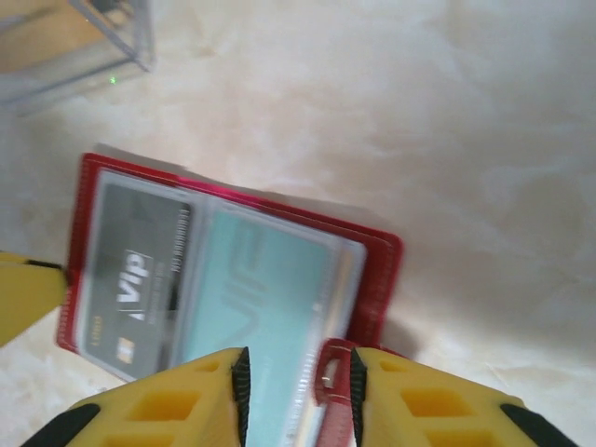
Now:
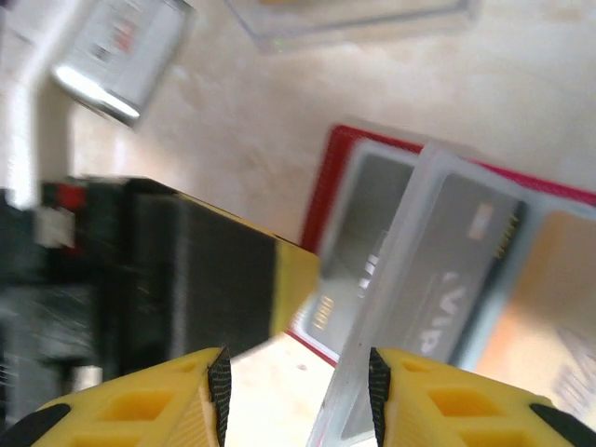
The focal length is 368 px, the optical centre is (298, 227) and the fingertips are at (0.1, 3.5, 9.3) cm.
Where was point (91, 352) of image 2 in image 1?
out of view
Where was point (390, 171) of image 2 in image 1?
[125, 197]
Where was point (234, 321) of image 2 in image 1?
out of view
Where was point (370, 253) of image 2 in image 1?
[120, 271]
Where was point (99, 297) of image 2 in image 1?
out of view
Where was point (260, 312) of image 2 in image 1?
out of view
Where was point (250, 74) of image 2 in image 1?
[13, 135]
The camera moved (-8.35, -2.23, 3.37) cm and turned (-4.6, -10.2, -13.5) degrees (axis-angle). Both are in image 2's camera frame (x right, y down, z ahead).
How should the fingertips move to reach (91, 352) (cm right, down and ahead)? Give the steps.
Match in image 1: out of view, so can't triangulate
Depth by eye ≈ 9.3 cm
Right of the camera = (x − centre x) × depth / focal length = (91 − 298) × 9.3 / 368 = -5.2 cm
Down from the camera = (y − centre y) × depth / focal length = (352 − 227) × 9.3 / 368 = 3.2 cm
Offset = (right, down, depth) − fingertips = (-5.2, 3.2, 9.3) − (0.1, 3.5, 9.3) = (-5.3, -0.3, 0.0) cm
Would the fingertips close on that exact spot? no
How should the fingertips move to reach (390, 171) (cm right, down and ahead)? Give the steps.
Match in image 1: (125, 197)
Lens distortion: small
Corrected for the turn = (125, 197) rotated by (4.6, 10.2, 13.5) degrees = (212, 140)
Parallax in x = 212 − 390 = -178 px
Pixels from centre = 212 − 298 = -86 px
Depth = (focal length × move right − pixels from centre × move ahead) / parallax = (368 × (-8.35) − (-86) × 3.37) / (-178) = (-3072.8 − (-289.82)) / (-178) = -2782.98 / (-178) = 15.6 cm
Right of the camera = (x − centre x) × depth / focal length = (390 − 298) × 15.6 / 368 = 3.9 cm
Down from the camera = (y − centre y) × depth / focal length = (171 − 227) × 15.6 / 368 = -2.4 cm
Offset = (right, down, depth) − fingertips = (3.9, -2.4, 15.6) − (0.1, 3.5, 9.3) = (3.8, -5.9, 6.3) cm
Would the fingertips close on that exact spot? no
